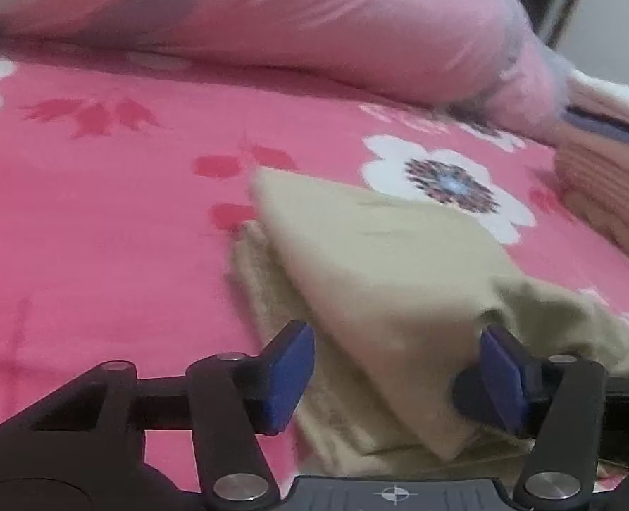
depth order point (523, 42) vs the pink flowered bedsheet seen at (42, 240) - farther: Point (523, 42).
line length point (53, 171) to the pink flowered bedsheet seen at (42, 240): 9 cm.
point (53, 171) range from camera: 35 cm.
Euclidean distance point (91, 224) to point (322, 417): 20 cm.
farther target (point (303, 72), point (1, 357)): Point (303, 72).
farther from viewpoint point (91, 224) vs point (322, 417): Point (91, 224).
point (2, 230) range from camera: 27 cm.
